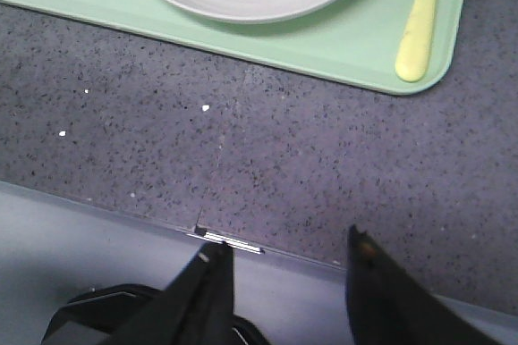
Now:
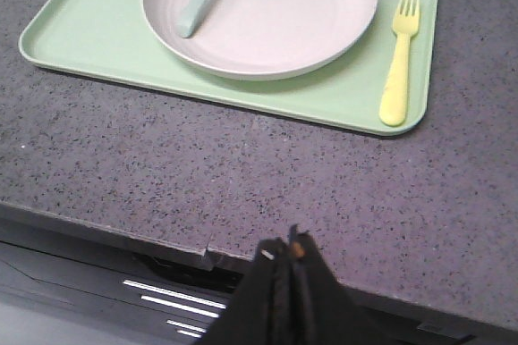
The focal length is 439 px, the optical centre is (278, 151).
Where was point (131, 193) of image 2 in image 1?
[111, 161]
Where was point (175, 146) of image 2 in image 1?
[157, 104]
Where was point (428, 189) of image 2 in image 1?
[443, 160]
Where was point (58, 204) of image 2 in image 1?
[33, 173]
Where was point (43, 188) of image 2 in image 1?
[14, 153]
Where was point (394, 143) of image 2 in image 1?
[408, 102]
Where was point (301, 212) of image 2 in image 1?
[299, 185]
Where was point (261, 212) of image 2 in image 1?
[255, 185]
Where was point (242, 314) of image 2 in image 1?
on the gripper
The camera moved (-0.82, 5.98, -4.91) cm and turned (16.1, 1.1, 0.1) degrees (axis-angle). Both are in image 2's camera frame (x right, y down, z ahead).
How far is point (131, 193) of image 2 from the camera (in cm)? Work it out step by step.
In image 1: (111, 161)
Lens distortion: small
With the camera's turn undone = (111, 161) rotated by (-16.1, -1.1, -0.1) degrees = (93, 290)
Disparity in y = 290 - 193 = 97 px
Pixels from centre = 290 - 151 = 139 px
Depth = (focal length · move down - pixels from centre · move ahead) / disparity = (439 · 5.98 - 139 · (-4.91)) / 97 = (2625.22 - (-682.49)) / 97 = 3307.71 / 97 = 34.1 cm
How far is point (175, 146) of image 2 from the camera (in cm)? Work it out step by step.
In image 1: (157, 104)
Lens distortion: small
With the camera's turn undone = (157, 104) rotated by (-16.1, -1.1, -0.1) degrees = (147, 229)
Disparity in y = 229 - 146 = 83 px
Pixels from centre = 229 - 151 = 78 px
Depth = (focal length · move down - pixels from centre · move ahead) / disparity = (439 · 5.98 - 78 · (-4.91)) / 83 = (2625.22 - (-382.98)) / 83 = 3008.2 / 83 = 36.2 cm
